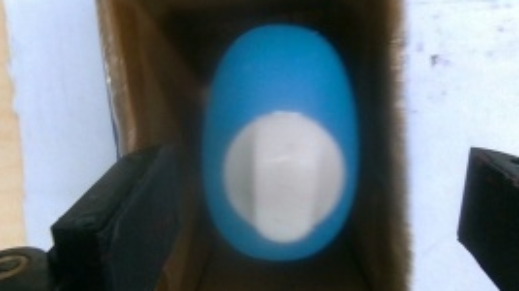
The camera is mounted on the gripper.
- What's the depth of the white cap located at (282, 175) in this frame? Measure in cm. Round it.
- Close to 13 centimetres.
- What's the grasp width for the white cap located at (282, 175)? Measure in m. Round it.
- About 0.04 metres.
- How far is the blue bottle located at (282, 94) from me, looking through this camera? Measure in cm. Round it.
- It's about 15 centimetres away.
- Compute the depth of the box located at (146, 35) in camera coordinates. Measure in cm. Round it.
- Estimated at 18 centimetres.
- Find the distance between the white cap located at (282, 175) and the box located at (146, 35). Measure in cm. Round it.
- Best guess: 9 centimetres.
